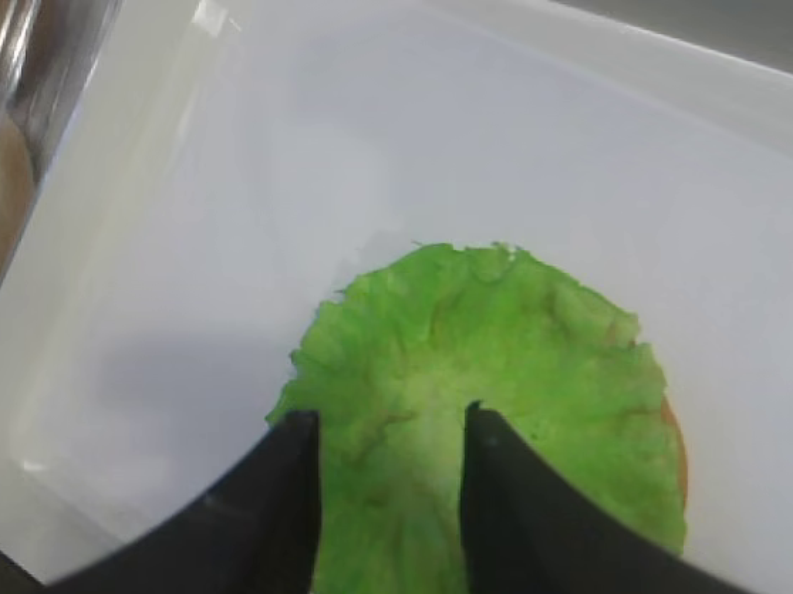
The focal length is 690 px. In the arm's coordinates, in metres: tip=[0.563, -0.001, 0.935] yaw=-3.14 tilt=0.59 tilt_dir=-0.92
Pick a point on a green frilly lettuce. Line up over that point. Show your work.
Green frilly lettuce: at (442, 330)
Going straight down, the gripper lands at: (505, 426)
Gap right in the picture ≈ -0.014 m
Gap up in the picture ≈ 0.028 m
Picture right, in the arm's axes = (cos(yaw), sin(yaw)) = (cos(-3.14), sin(-3.14)) = (-1.000, -0.002)
Picture up, in the arm's axes = (-sin(yaw), cos(yaw)) = (0.002, -1.000)
Move = gap right × picture right + gap up × picture up = -0.014 × (-1.000, -0.002) + 0.028 × (0.002, -1.000) = (0.014, -0.028) m
New position = tip + move = (0.563, -0.001) + (0.014, -0.028) = (0.577, -0.029) m
Length of the move = √(0.014² + (-0.028)²) = 0.031 m
Lined up already (within 0.02 m)? 0.031 ≥ 0.02, so no
